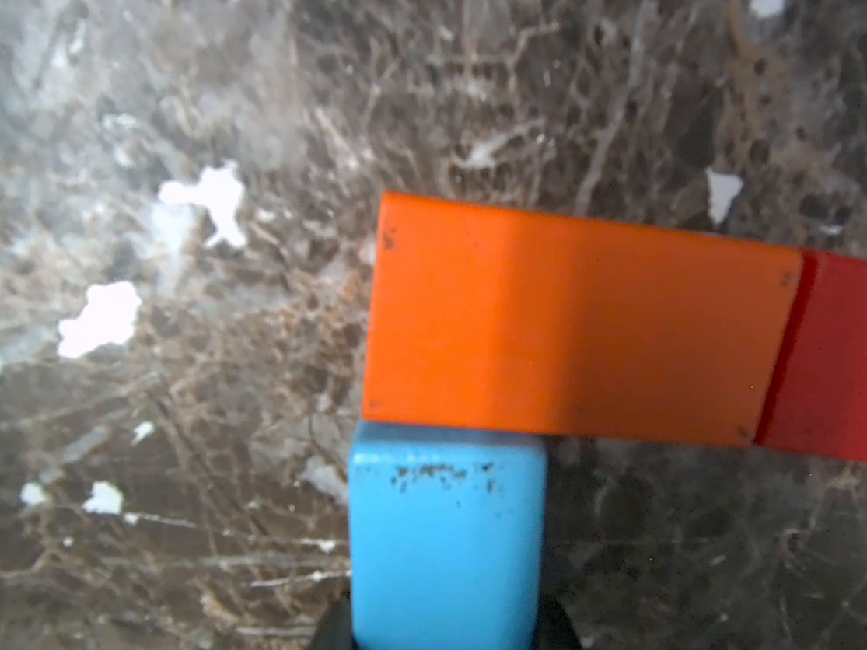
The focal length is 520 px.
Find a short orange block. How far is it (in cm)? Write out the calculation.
Position in the image: (542, 325)
Edges: (372, 306), (779, 345)
Apparent size = sqrt((779 - 372)^2 + (345 - 306)^2) = 409 px
True size: about 6.0 cm
Distance = focal length * true size / apparent size = 520 * 6.0 / 409 = 7.6 cm
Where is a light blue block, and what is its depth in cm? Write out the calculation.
Position in the image: (443, 490)
Edges: (352, 602), (537, 602)
Apparent size = 537 - 352 = 185 px
True size: about 2.9 cm
Distance = focal length * true size / apparent size = 520 * 2.9 / 185 = 8.2 cm
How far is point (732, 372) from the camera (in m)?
0.08
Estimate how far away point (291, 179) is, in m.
0.08
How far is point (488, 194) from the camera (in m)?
0.08
